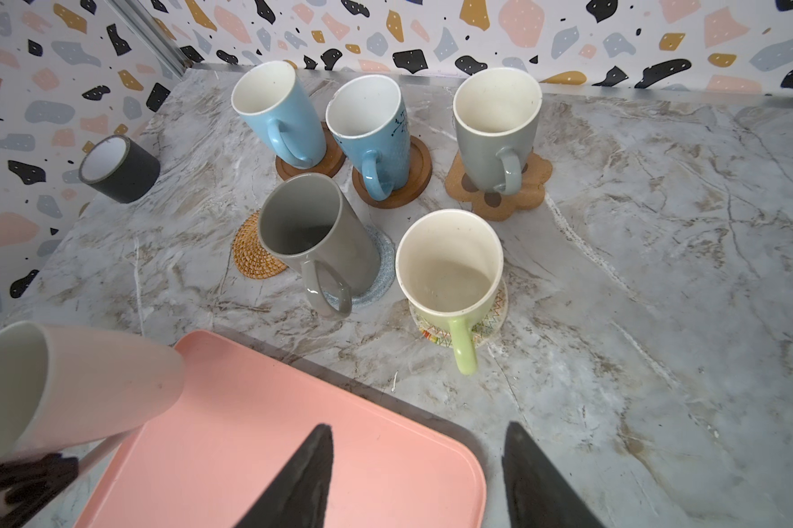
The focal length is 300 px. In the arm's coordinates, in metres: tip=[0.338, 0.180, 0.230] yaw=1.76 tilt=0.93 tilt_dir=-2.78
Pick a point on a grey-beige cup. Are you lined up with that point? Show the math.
Grey-beige cup: at (312, 231)
Going straight down, the gripper lands at: (464, 427)
Error right in the picture ≈ -0.147 m
Error up in the picture ≈ 0.180 m
Picture right, in the arm's axes = (cos(yaw), sin(yaw)) = (cos(1.76), sin(1.76)) = (-0.188, 0.982)
Picture up, in the arm's axes = (-sin(yaw), cos(yaw)) = (-0.982, -0.188)
Move = error right * picture right + error up * picture up = -0.147 * (-0.188, 0.982) + 0.180 * (-0.982, -0.188) = (-0.149, -0.178) m
Goal = tip + move = (0.338, 0.180) + (-0.149, -0.178) = (0.189, 0.002) m
Distance to move = sqrt((-0.149)^2 + (-0.178)^2) = 0.232 m
Lined up (within 0.02 m)? 0.232 >= 0.02, so no
